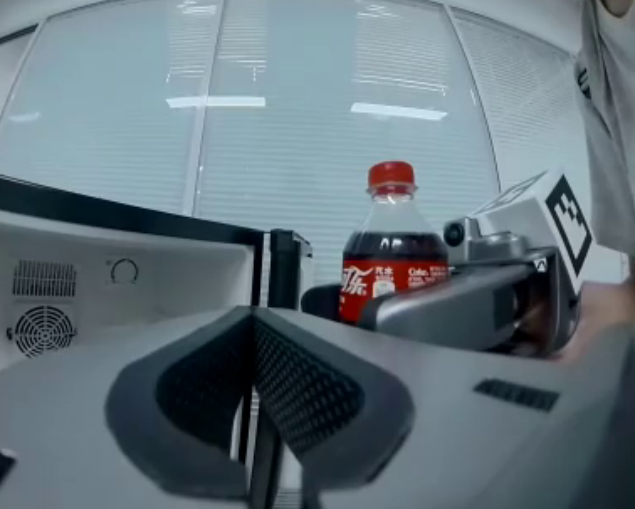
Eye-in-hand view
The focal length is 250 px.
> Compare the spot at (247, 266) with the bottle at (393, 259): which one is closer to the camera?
the bottle at (393, 259)
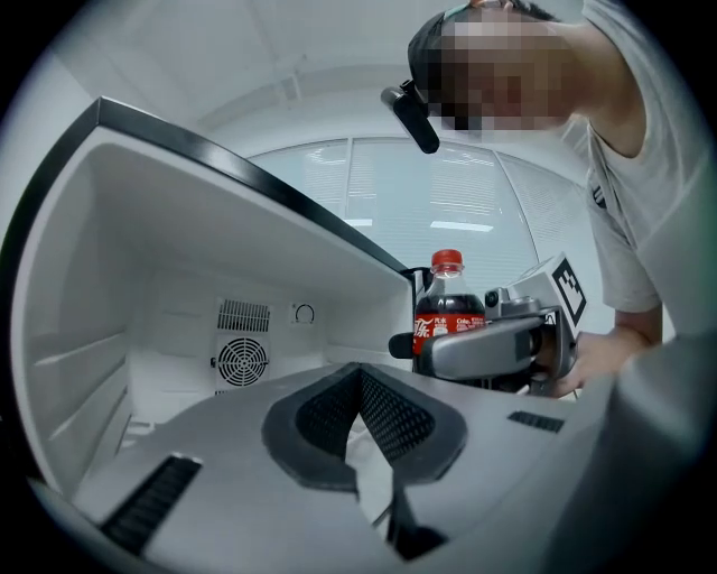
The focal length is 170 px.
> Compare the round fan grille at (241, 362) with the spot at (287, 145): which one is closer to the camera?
the round fan grille at (241, 362)
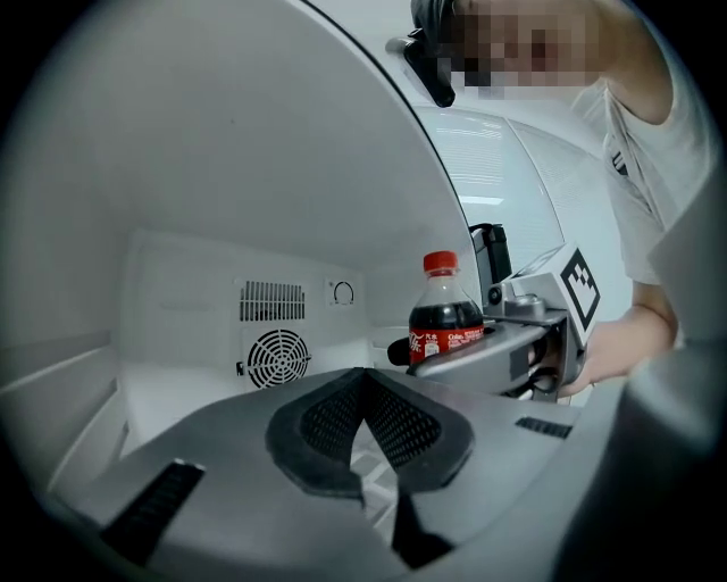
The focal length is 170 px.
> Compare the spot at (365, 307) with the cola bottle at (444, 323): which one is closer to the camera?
the cola bottle at (444, 323)
